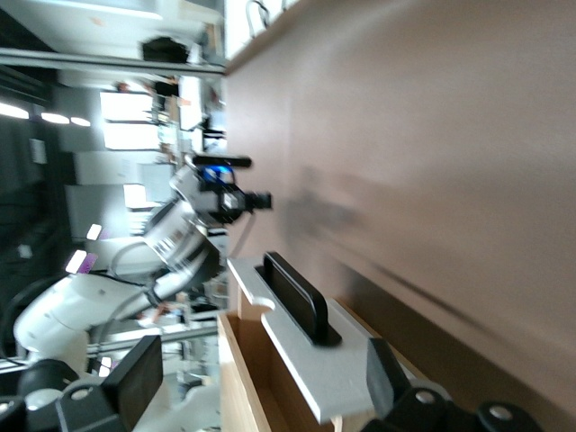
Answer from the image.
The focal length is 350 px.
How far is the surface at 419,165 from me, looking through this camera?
Approximately 0.392 m

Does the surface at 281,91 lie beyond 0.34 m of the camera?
Yes

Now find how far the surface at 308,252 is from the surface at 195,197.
Approximately 0.255 m

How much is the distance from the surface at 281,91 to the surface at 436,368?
Approximately 0.641 m

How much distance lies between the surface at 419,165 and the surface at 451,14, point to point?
Approximately 0.150 m

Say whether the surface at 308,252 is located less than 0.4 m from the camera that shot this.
No

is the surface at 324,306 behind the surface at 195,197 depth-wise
No

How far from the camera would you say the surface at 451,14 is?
Approximately 0.336 m

